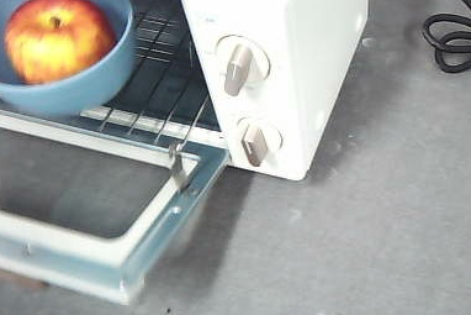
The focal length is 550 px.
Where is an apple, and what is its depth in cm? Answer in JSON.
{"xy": [58, 33], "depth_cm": 38.6}
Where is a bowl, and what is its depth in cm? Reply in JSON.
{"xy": [94, 85], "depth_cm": 38.6}
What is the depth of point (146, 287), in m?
0.45
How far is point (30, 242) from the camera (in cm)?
37.6
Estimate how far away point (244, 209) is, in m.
0.48
